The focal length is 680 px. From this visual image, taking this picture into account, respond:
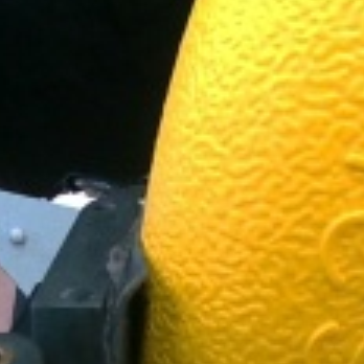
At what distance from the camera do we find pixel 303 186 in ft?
0.23

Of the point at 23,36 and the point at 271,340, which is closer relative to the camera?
the point at 271,340

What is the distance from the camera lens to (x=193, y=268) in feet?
0.25

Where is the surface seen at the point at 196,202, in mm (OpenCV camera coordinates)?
(2, 2, 76)

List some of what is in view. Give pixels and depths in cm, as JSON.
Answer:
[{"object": "roller", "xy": [352, 218], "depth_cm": 7.0}]

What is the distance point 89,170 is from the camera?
1.43 meters

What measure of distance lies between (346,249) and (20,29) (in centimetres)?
124.7

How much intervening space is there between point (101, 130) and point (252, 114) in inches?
51.32

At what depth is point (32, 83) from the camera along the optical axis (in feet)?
4.32

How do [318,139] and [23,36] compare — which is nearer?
[318,139]

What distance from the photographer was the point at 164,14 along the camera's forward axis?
47.03 inches

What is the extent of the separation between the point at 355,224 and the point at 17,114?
4.441 ft

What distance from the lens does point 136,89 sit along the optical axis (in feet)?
4.24

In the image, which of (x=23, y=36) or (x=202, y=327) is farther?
(x=23, y=36)

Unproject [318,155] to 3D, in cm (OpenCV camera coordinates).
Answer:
(1.4, -0.3, 6.9)

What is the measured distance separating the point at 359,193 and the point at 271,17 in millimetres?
20

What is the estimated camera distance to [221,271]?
0.244ft

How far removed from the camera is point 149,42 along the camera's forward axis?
122.9 cm
